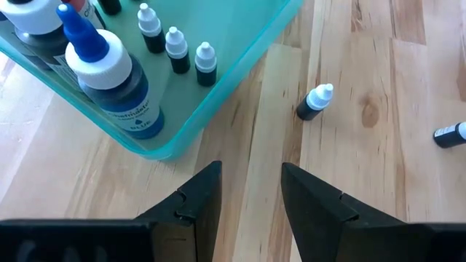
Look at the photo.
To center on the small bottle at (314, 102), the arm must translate right.
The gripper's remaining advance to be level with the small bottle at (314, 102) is 93 millimeters.
